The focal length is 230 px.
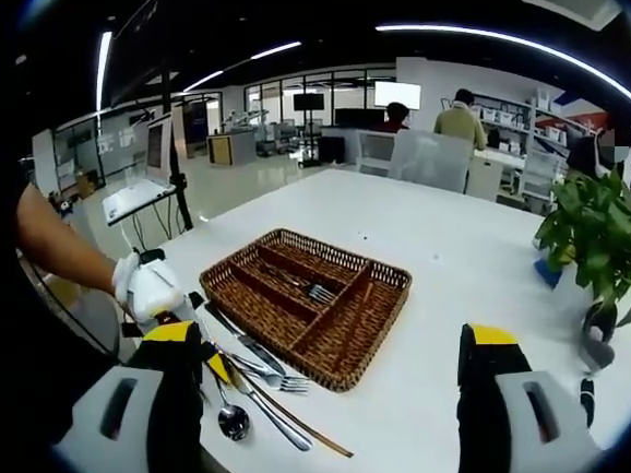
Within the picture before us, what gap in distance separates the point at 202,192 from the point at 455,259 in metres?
4.05

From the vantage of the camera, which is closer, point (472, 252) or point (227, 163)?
point (472, 252)

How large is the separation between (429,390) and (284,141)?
627.7 cm

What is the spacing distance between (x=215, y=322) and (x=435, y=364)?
0.39m

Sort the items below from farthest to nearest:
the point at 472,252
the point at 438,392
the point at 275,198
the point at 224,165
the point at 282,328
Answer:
the point at 224,165 > the point at 275,198 > the point at 472,252 > the point at 282,328 > the point at 438,392

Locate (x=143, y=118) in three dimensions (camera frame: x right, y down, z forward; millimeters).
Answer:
(-5091, -3297, 4632)

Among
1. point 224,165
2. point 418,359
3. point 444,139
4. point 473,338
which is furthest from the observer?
point 224,165

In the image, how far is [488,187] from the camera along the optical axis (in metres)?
2.14

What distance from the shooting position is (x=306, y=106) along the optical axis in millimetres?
4004

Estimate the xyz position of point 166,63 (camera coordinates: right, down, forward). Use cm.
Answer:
(-47.1, -51.4, 44.0)

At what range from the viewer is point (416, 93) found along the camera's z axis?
2380 mm

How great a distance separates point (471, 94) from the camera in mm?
1583

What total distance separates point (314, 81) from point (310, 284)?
659.6cm

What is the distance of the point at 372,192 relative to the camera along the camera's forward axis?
3.039 feet

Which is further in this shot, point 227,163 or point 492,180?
point 227,163

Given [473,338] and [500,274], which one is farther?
[500,274]

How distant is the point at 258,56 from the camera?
12.666 feet

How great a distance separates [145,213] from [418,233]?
13.301 ft

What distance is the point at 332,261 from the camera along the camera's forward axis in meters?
0.53

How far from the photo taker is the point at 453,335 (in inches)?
12.75

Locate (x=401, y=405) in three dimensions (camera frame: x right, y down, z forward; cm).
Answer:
(11.3, 23.7, 23.8)

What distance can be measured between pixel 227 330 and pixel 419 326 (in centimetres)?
34.2

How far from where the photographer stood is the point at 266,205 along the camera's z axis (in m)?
0.85
